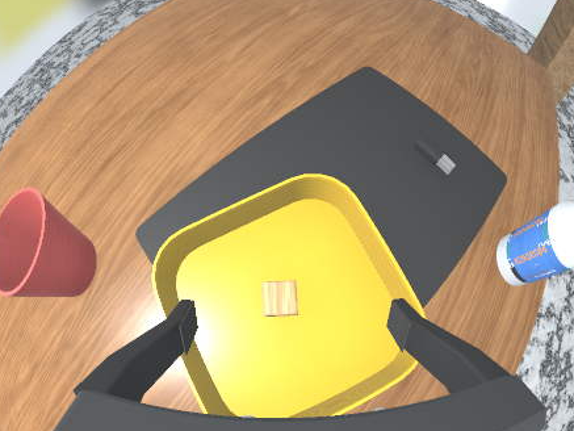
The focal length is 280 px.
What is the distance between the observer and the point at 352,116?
10.05 inches

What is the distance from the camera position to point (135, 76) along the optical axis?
0.305 meters

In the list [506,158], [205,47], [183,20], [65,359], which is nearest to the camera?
[65,359]

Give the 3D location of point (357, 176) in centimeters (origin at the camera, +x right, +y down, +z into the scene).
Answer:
(6.1, -3.3, 22.9)

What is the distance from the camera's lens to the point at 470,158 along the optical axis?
0.234 meters

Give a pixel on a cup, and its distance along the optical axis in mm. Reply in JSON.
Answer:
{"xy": [55, 255], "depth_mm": 147}

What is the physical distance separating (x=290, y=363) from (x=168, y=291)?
0.100 metres

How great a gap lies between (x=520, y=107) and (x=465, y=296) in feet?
0.976

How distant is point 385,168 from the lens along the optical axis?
231 mm

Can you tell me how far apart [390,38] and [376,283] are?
1.097 ft

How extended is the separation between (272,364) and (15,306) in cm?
29.5

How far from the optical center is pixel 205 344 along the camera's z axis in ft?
0.582

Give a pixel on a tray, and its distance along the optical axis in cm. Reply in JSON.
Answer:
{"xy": [331, 301], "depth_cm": 18.7}

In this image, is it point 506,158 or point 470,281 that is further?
point 506,158

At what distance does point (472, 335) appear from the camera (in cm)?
17.2

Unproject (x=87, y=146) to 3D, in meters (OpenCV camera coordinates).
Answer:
(-0.238, -0.083, 0.262)

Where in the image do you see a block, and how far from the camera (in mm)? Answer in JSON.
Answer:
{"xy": [280, 298], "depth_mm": 168}

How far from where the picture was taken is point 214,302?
190 millimetres

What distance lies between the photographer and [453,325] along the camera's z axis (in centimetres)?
17.7

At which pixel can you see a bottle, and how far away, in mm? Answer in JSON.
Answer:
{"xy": [557, 239], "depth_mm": 123}

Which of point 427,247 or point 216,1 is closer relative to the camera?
point 427,247
